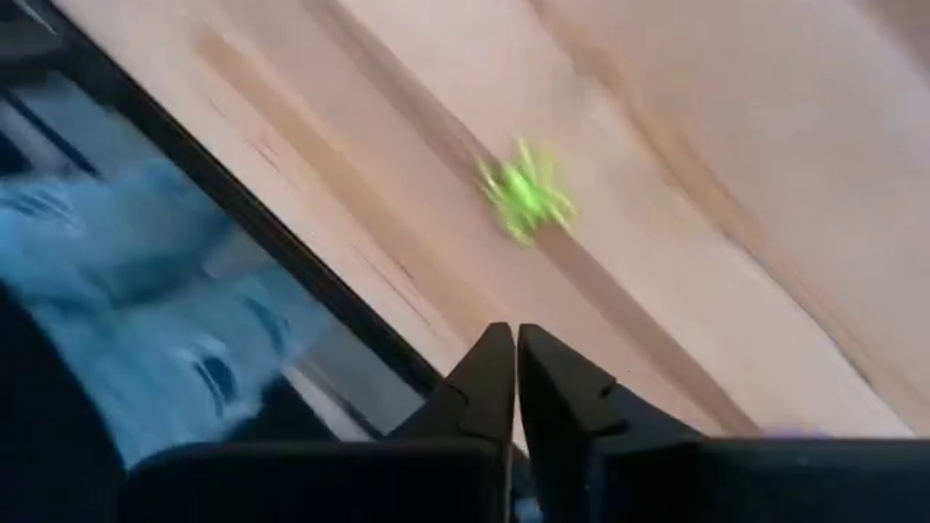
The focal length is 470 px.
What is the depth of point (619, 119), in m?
0.128
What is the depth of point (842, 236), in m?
0.120
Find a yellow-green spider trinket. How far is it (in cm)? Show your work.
Location: (525, 195)
Edge pixels: (493, 207), (558, 174)
Size in the image = sqrt((558 - 493)^2 + (207 - 174)^2) = 73 px
Physical size ≈ 2.4 cm
Depth = focal length * physical size / size in the image = 470 * 2.4 / 73 = 15.5 cm
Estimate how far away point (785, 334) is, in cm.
13.9
